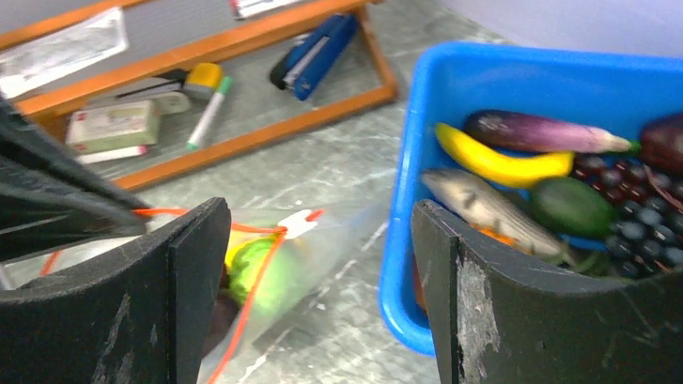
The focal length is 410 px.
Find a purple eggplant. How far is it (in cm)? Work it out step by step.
Pixel: (517, 130)
Edges: (545, 151), (550, 119)
Size in the image = √((550 - 545)² + (151 - 119)²) = 32 px
Physical size ≈ 3.6 cm
Depth = focal length · physical size / size in the image = 410 · 3.6 / 32 = 46.1 cm
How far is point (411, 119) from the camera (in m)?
0.401
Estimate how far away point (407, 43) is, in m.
0.612
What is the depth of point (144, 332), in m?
0.082
